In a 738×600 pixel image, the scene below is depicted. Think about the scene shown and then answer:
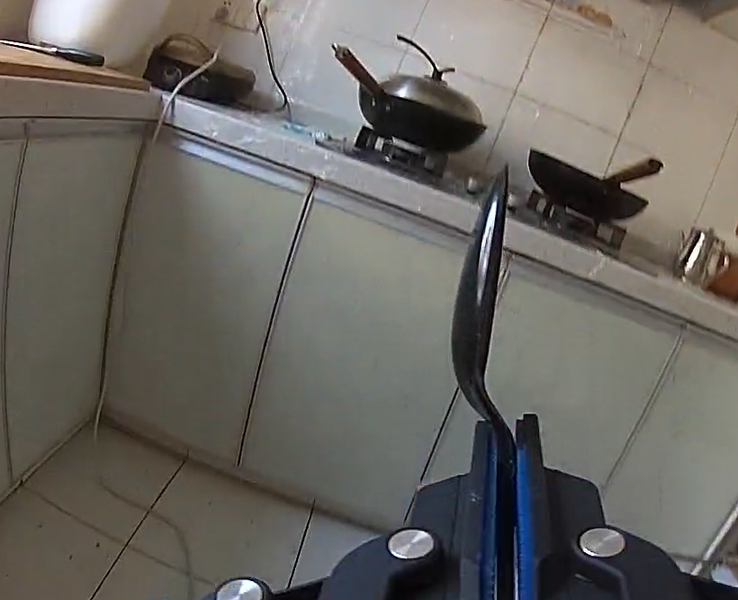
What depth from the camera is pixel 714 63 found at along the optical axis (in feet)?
4.238

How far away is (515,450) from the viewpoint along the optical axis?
10.9cm

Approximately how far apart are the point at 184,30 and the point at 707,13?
1540mm

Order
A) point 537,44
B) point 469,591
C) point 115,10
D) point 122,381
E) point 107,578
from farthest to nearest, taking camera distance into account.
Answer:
point 537,44
point 122,381
point 115,10
point 107,578
point 469,591

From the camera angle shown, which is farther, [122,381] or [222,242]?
[122,381]

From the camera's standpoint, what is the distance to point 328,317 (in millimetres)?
1072

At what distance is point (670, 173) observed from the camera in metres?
1.404

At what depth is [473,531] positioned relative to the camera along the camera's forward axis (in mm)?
84

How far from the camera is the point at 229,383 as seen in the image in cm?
114.5

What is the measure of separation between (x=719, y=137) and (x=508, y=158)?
65.3 cm

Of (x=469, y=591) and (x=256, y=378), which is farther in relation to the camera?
(x=256, y=378)

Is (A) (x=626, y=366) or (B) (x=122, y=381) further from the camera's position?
(B) (x=122, y=381)

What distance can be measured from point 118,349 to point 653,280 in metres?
1.144

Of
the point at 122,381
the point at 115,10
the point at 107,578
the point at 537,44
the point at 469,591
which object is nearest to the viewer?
the point at 469,591

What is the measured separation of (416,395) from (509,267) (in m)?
0.317

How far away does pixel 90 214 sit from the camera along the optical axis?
93.4 cm

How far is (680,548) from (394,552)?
4.655 ft

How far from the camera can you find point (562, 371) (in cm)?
103.9

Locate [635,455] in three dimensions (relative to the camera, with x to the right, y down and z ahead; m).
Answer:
(0.565, 0.345, 1.067)

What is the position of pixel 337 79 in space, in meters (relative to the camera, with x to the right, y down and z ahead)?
(-0.111, -0.611, 1.474)

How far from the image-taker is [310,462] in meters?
1.174

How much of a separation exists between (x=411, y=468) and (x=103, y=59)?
1.035 metres

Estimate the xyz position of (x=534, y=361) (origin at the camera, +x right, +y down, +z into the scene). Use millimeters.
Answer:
(319, 121, 1040)
